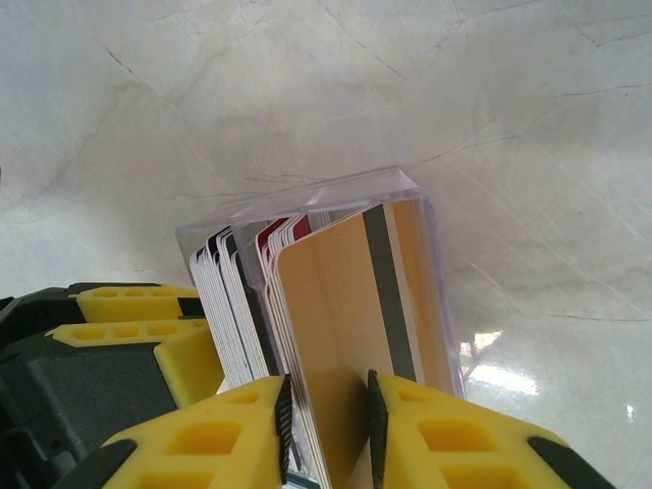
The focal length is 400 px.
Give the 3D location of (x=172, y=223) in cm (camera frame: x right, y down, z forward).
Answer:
(-8.0, -1.2, 21.4)

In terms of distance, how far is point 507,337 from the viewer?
0.506 ft

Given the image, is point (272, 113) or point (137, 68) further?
point (137, 68)

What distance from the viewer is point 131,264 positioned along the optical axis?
0.785 ft

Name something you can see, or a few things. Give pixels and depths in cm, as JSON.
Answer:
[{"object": "tan-orange card", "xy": [347, 306], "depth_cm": 9.8}, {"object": "credit cards", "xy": [234, 306], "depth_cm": 13.3}]

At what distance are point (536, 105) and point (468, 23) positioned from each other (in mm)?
35

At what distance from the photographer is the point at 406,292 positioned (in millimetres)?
130

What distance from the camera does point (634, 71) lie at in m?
0.115

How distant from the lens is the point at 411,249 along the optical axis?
0.137 meters

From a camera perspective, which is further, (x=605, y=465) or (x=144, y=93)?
(x=144, y=93)

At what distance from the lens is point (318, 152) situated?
166mm

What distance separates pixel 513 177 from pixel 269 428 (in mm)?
115

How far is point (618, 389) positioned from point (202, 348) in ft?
0.494

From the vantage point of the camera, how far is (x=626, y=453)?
0.485ft

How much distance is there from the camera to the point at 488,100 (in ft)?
0.437

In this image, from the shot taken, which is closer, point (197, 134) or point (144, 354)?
point (144, 354)

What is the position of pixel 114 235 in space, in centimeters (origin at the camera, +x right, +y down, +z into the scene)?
(-12.4, -0.6, 23.8)

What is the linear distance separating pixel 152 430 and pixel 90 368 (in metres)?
0.072
